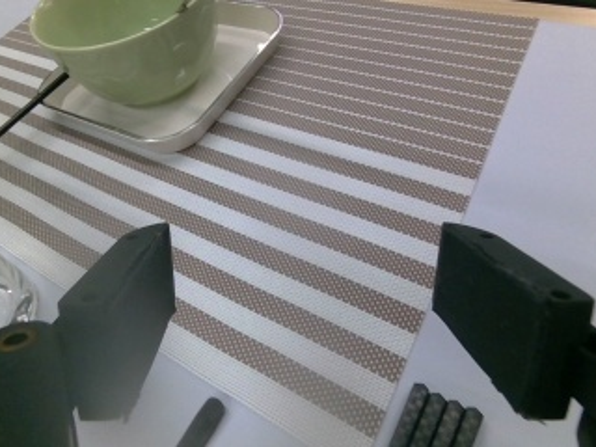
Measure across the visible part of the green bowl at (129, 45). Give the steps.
Real size ~ 9.5 cm
Edge pixels: (51, 53), (211, 53)
Size in pixels = 211 - 51 = 160 px
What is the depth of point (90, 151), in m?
0.277
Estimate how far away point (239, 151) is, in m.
0.251
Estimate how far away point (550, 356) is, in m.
0.070
